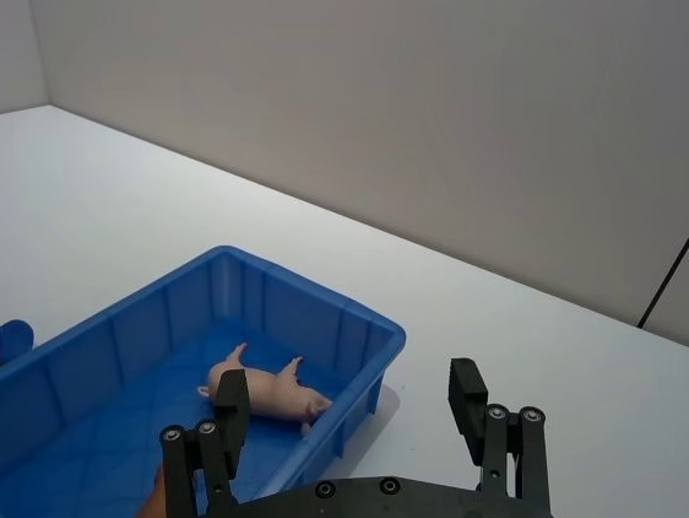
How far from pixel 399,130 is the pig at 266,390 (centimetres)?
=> ~34.0 cm
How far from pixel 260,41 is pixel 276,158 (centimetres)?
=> ~14.9 cm
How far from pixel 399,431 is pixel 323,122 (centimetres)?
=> ~38.5 cm
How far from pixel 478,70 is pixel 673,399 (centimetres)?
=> ~34.7 cm
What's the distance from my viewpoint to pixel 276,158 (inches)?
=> ~25.8 in
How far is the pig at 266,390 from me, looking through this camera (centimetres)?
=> ~33.3 cm
